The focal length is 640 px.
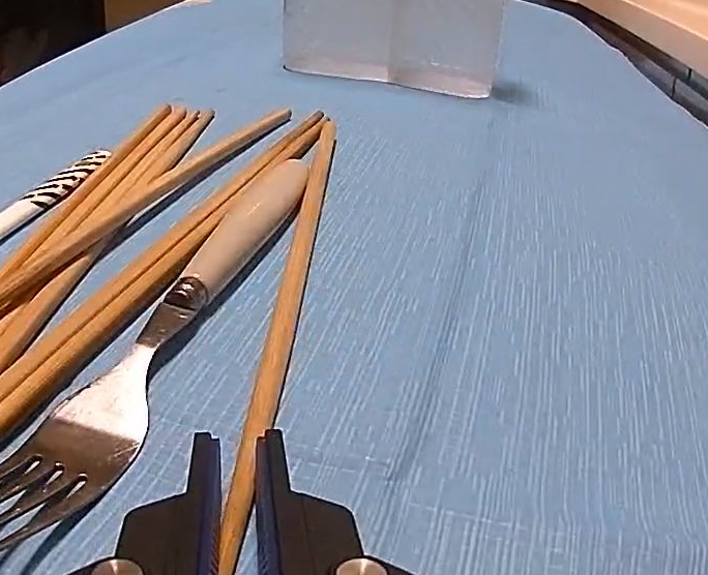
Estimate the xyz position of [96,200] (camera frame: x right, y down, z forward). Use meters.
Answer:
(-0.095, -0.033, 0.222)

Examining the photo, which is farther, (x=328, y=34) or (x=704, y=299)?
(x=328, y=34)

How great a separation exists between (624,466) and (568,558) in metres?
0.034

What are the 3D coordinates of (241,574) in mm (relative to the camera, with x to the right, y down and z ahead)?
(-19, 53, 108)

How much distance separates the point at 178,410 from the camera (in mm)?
142

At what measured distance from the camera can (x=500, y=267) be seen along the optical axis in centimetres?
21.3

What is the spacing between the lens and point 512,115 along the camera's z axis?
36.8 cm

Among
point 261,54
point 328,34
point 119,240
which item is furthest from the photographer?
point 261,54

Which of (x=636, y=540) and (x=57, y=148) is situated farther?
(x=57, y=148)

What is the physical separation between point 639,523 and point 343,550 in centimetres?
8.0

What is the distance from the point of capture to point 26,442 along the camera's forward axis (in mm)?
127

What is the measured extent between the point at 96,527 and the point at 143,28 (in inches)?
20.28

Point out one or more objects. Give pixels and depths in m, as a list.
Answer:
- blue cloth (599,349): 0.181 m

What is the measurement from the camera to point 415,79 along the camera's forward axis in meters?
0.397

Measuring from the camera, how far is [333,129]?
30.2 centimetres

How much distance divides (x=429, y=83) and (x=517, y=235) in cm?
19.7

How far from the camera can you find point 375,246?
0.215m

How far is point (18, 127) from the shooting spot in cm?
29.4
